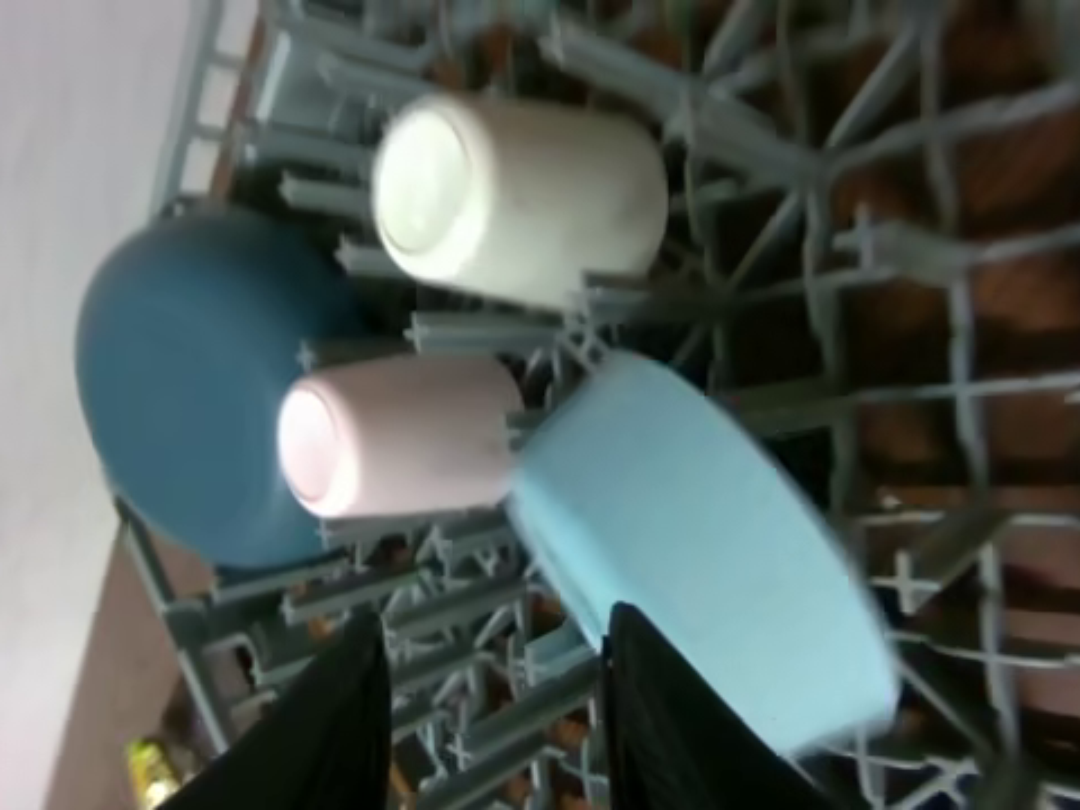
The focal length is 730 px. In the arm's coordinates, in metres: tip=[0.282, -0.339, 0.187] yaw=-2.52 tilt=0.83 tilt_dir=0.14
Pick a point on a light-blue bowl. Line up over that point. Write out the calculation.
Light-blue bowl: pixel (761, 608)
Going straight down, the gripper lands at: (744, 551)
Error right in the image ≈ 0.002 m
Error up in the image ≈ -0.013 m
Image right, in the arm's axes = (cos(yaw), sin(yaw)) = (cos(-2.52), sin(-2.52)) = (-0.813, -0.582)
Image up, in the arm's axes = (-sin(yaw), cos(yaw)) = (0.582, -0.813)
Move = error right × image right + error up × image up = 0.002 × (-0.813, -0.582) + (-0.013) × (0.582, -0.813) = (-0.009, 0.009) m
New position = tip + move = (0.282, -0.339) + (-0.009, 0.009) = (0.273, -0.330) m
Distance to move = √((-0.009)² + 0.009²) = 0.013 m
Already lined up (within 0.02 m)? 0.013 < 0.02, so yes
